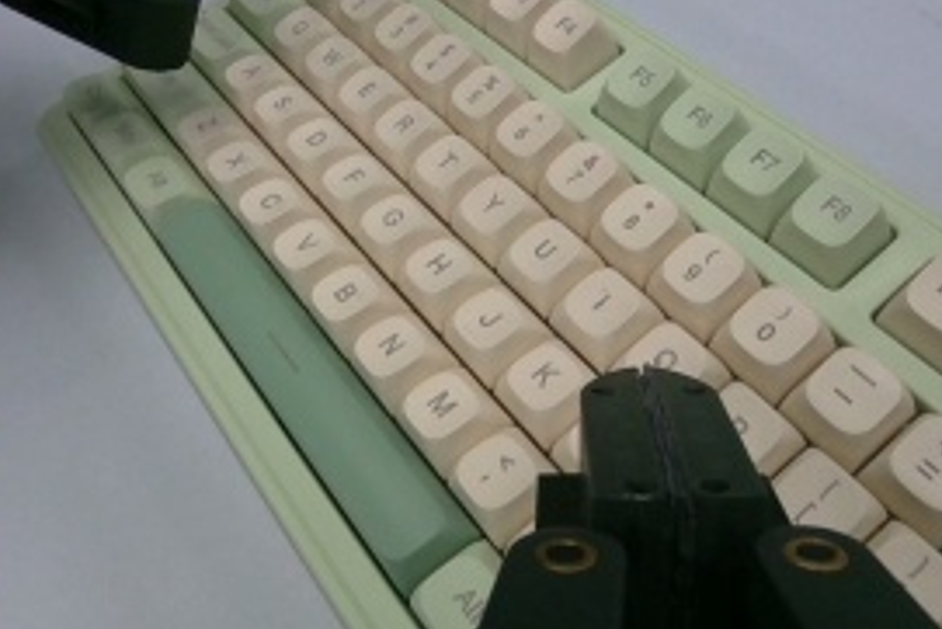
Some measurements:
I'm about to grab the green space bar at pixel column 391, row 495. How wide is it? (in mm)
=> approx. 17 millimetres
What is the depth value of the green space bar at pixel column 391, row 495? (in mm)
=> approx. 143 millimetres
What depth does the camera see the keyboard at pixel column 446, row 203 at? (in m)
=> approx. 0.177 metres
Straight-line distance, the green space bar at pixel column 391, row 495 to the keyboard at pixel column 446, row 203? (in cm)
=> approx. 7.2 centimetres
